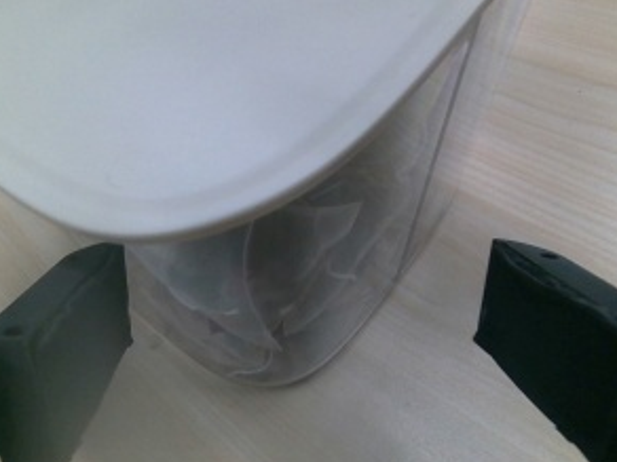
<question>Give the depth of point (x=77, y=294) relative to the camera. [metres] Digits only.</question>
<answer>0.071</answer>
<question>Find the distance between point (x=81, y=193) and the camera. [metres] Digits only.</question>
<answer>0.076</answer>
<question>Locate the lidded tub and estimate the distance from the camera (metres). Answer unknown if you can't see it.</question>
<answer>(x=313, y=290), 0.119m</answer>
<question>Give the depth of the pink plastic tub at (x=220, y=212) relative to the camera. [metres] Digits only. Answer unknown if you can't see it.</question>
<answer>unknown</answer>
